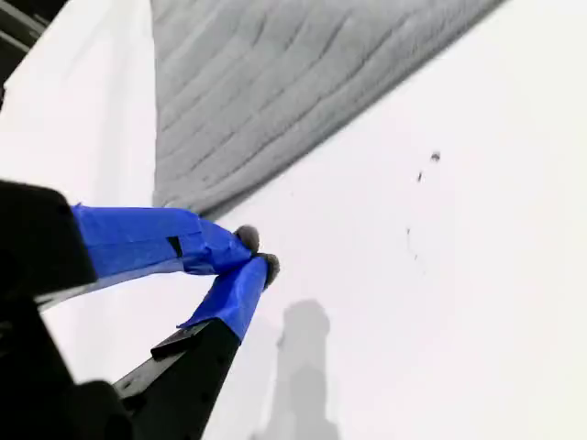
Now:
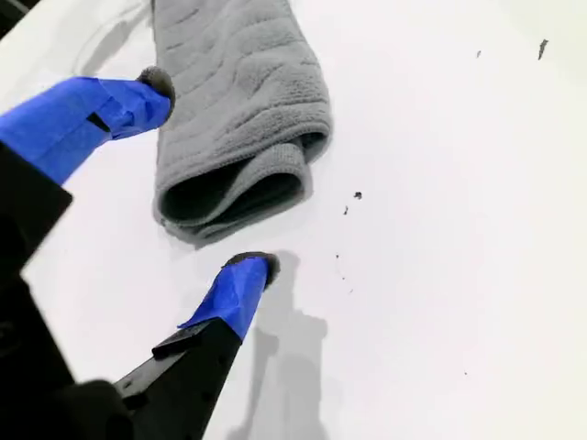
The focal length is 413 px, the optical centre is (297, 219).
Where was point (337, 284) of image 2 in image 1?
[409, 262]
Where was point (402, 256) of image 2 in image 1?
[491, 229]
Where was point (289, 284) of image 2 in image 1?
[353, 261]
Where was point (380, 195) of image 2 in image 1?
[461, 159]
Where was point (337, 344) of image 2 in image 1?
[412, 329]
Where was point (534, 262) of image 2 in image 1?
out of view
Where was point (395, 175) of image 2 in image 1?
[480, 134]
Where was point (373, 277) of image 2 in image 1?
[455, 254]
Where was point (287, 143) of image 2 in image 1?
moved
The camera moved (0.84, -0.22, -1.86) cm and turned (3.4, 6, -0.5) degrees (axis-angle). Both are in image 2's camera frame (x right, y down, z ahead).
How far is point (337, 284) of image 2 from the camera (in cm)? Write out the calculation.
Same point in image 1: (409, 262)
Lens distortion: small
With the camera's turn undone = (409, 262) rotated by (-3.4, -6, 0.5) degrees = (364, 287)
Parallax in x = 364 - 337 = 27 px
Pixels from centre = 364 - 297 = 67 px
Depth = (focal length * move right - pixels from centre * move ahead) / parallax = (413 * 0.84 - 67 * (-1.86)) / 27 = (346.92 - (-124.62)) / 27 = 471.54 / 27 = 17.5 cm
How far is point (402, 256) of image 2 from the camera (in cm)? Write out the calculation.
Same point in image 1: (491, 229)
Lens distortion: small
With the camera's turn undone = (491, 229) rotated by (-3.4, -6, 0.5) degrees = (441, 254)
Parallax in x = 441 - 402 = 39 px
Pixels from centre = 441 - 297 = 144 px
Depth = (focal length * move right - pixels from centre * move ahead) / parallax = (413 * 0.84 - 144 * (-1.86)) / 39 = (346.92 - (-267.84)) / 39 = 614.76 / 39 = 15.8 cm
